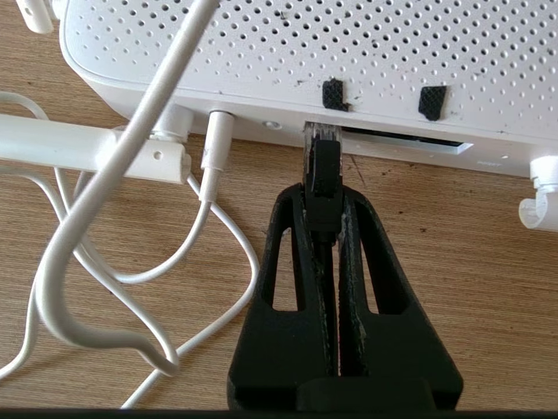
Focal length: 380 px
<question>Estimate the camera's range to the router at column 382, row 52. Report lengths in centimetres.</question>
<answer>13.3cm</answer>
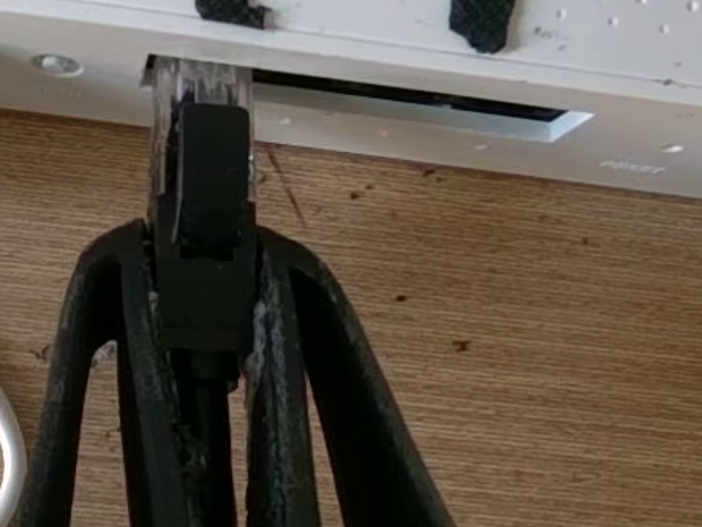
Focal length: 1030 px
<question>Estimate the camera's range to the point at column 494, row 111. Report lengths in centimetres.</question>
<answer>16.7cm</answer>
